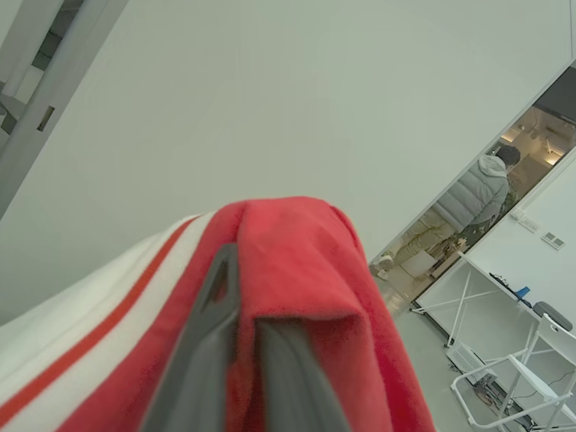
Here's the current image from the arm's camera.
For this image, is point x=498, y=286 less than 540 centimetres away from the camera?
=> Yes.
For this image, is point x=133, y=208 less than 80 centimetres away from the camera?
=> Yes.
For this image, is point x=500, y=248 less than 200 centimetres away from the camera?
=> No.
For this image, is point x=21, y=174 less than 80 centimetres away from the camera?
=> Yes.
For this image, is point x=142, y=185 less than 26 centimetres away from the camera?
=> No.
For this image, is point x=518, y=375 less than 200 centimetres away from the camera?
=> No.
